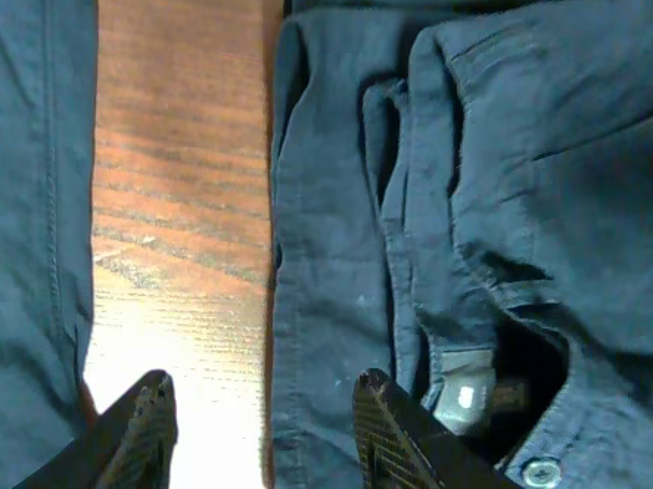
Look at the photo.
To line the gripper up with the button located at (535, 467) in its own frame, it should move 11.2 centimeters to the right and 10.4 centimeters down.
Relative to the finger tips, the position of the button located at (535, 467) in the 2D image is lower.
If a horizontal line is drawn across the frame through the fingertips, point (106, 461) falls below it.
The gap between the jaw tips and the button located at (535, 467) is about 16.5 centimeters.
